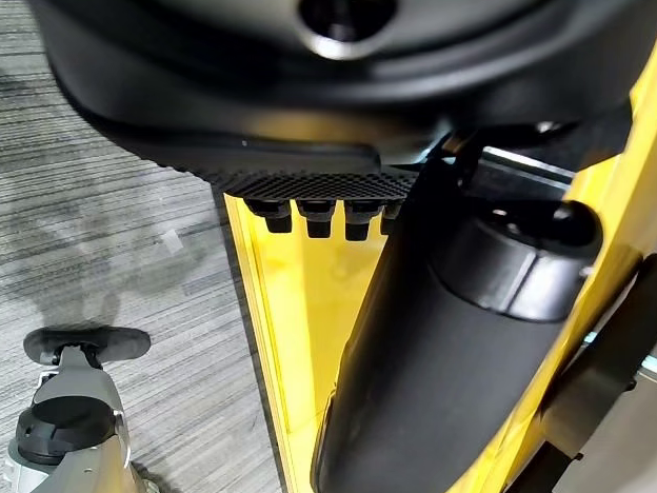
* **estimated 3D distance, the point at column 155, row 96 to the point at column 435, row 144:** 4.3 centimetres
* **estimated 3D distance, the point at column 93, row 138 to the point at column 142, row 193:** 9.4 centimetres
* **estimated 3D distance, the point at column 637, row 70 to the point at column 397, row 175:** 4.4 centimetres
* **lens-to-point at column 155, row 96 distance:** 4.8 centimetres
* **farther from viewpoint the point at column 93, row 138 vs the point at column 637, row 70:** the point at column 93, row 138
* **nearer to lens (the point at column 435, row 144 / the point at column 397, row 175):** the point at column 435, row 144
* **camera-to-point at column 142, row 193 distance:** 52.7 centimetres
